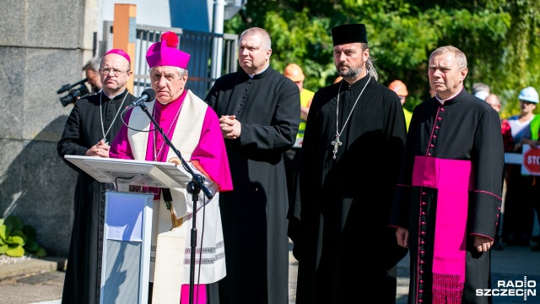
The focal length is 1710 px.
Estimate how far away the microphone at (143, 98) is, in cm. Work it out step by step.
Edges: (128, 106), (155, 97)
Actual size across the view ≈ 16.7 cm
Size in pixels = sqrt((155 - 128)^2 + (106 - 97)^2) = 28 px
Distance = focal length * actual size / size in pixels = 1710 * 16.7 / 28 = 1019.9 cm
